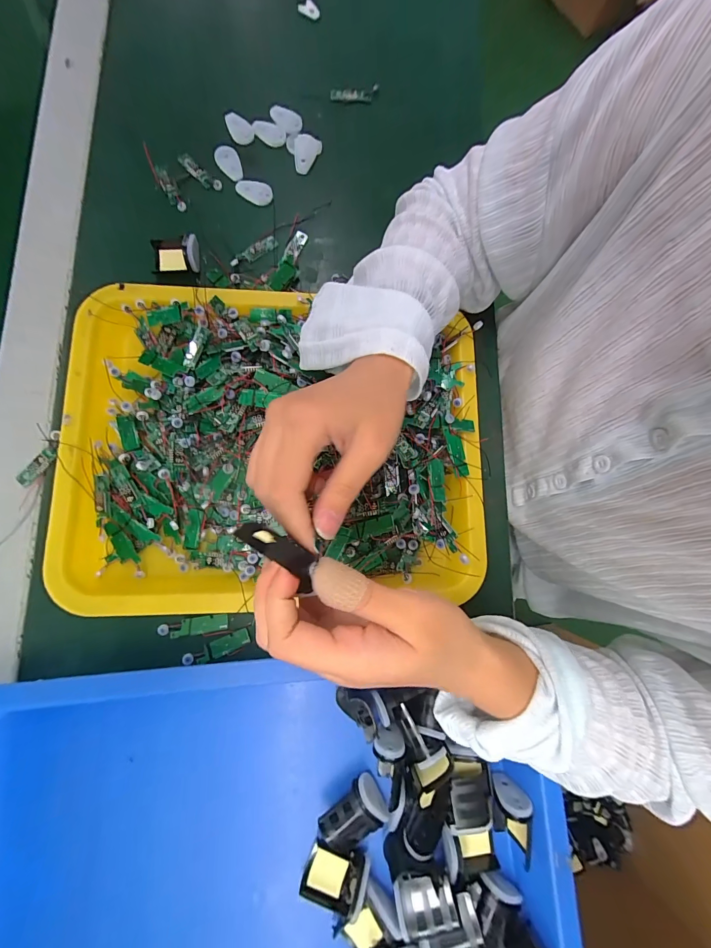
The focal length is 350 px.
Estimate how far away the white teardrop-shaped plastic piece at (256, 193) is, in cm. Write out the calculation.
Endpoints: (234, 187), (273, 198)
True size ~ 3.9 cm
Apparent size = sqrt((273 - 234)**2 + (198 - 187)**2) = 41 px
Depth = focal length * true size / apparent size = 350 * 3.9 / 41 = 33.3 cm
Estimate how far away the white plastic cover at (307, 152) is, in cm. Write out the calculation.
Endpoints: (305, 133), (305, 175)
True size ~ 4.3 cm
Apparent size = 175 - 133 = 42 px
Depth = focal length * true size / apparent size = 350 * 4.3 / 42 = 35.8 cm
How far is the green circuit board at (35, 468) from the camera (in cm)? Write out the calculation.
Endpoints: (59, 442), (21, 486)
True size ~ 4.7 cm
Apparent size = sqrt((59 - 21)**2 + (486 - 442)**2) = 58 px
Depth = focal length * true size / apparent size = 350 * 4.7 / 58 = 28.4 cm
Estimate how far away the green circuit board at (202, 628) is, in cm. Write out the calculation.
Endpoints: (168, 628), (229, 623)
True size ~ 4.9 cm
Apparent size = sqrt((229 - 168)**2 + (628 - 623)**2) = 61 px
Depth = focal length * true size / apparent size = 350 * 4.9 / 61 = 28.1 cm
